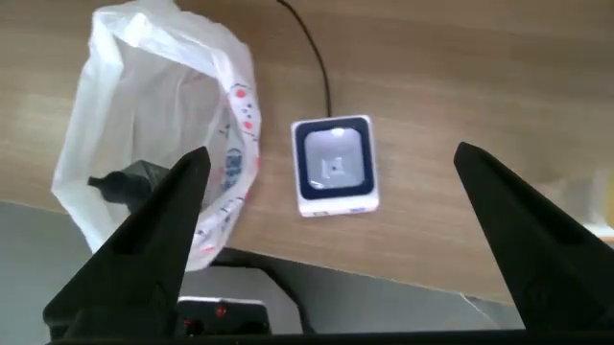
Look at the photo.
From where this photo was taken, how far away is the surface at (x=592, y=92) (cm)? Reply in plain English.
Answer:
The distance between the lens and the surface at (x=592, y=92) is 41.0 cm.
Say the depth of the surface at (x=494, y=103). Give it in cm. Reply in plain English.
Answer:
From the lens, the surface at (x=494, y=103) is about 41.8 cm away.
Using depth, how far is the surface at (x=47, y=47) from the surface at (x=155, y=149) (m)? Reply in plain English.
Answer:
distance from the surface at (x=47, y=47) to the surface at (x=155, y=149) is roughly 0.280 m
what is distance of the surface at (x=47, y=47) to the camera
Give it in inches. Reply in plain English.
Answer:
From the lens, the surface at (x=47, y=47) is about 19.7 in away.
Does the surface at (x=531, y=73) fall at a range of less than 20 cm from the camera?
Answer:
no
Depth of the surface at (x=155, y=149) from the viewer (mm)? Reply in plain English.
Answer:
In camera coordinates, the surface at (x=155, y=149) has a depth of 430 mm.
